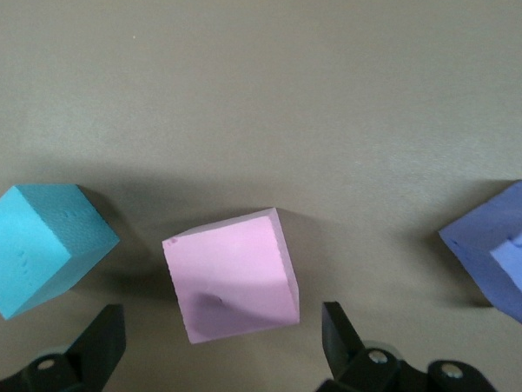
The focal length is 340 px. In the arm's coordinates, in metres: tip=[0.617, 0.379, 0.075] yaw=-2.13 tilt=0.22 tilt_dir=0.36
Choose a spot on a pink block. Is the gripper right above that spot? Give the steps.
Pink block: at (231, 270)
Going straight down, the gripper lands at: (231, 295)
Error right in the picture: about 0.000 m
Error up in the picture: about 0.013 m
Picture right, in the arm's axes = (cos(yaw), sin(yaw)) = (cos(-2.13), sin(-2.13)) = (-0.531, -0.848)
Picture up, in the arm's axes = (-sin(yaw), cos(yaw)) = (0.848, -0.531)
Move = error right * picture right + error up * picture up = 0.000 * (-0.531, -0.848) + 0.013 * (0.848, -0.531) = (0.011, -0.007) m
Goal = tip + move = (0.617, 0.379) + (0.011, -0.007) = (0.628, 0.372) m
Length of the move = sqrt(0.011^2 + (-0.007)^2) = 0.013 m
Lined up (within 0.02 m)? 0.013 < 0.02, so yes
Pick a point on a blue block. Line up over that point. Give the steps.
Blue block: at (42, 237)
Going straight down, the gripper lands at: (231, 295)
Error right in the picture: about -0.117 m
Error up in the picture: about 0.030 m
Picture right, in the arm's axes = (cos(yaw), sin(yaw)) = (cos(-2.13), sin(-2.13)) = (-0.531, -0.848)
Picture up, in the arm's axes = (-sin(yaw), cos(yaw)) = (0.848, -0.531)
Move = error right * picture right + error up * picture up = -0.117 * (-0.531, -0.848) + 0.030 * (0.848, -0.531) = (0.088, 0.083) m
Goal = tip + move = (0.617, 0.379) + (0.088, 0.083) = (0.705, 0.462) m
Length of the move = sqrt(0.088^2 + 0.083^2) = 0.121 m
Lined up already (within 0.02 m)? 0.121 >= 0.02, so no
